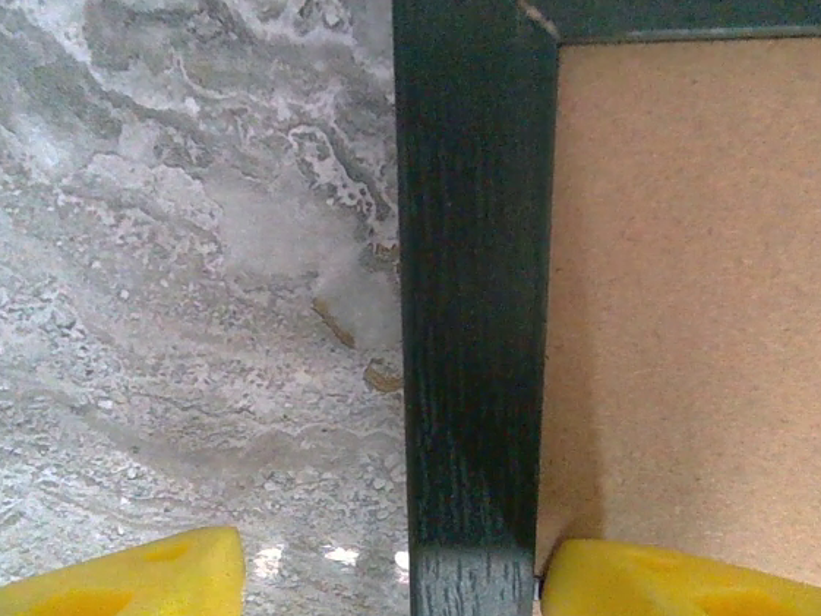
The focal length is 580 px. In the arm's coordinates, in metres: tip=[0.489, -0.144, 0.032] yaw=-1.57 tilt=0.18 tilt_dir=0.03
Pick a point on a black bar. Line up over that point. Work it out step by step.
Black bar: pixel (474, 60)
Spot straight below the gripper: (413, 547)
Gap right in the image ~ 0.008 m
Gap up in the image ~ 0.073 m
Image right, in the arm's axes = (cos(yaw), sin(yaw)) = (cos(-1.57), sin(-1.57)) = (0.001, -1.000)
Image up, in the arm's axes = (-sin(yaw), cos(yaw)) = (1.000, 0.001)
Move = gap right * image right + gap up * image up = 0.008 * (0.001, -1.000) + 0.073 * (1.000, 0.001) = (0.073, -0.008) m
Target = tip + move = (0.489, -0.144) + (0.073, -0.008) = (0.562, -0.152) m
Distance to move = sqrt(0.073**2 + (-0.008)**2) = 0.073 m
Lined up before the move (within 0.02 m)? 0.073 >= 0.02, so no
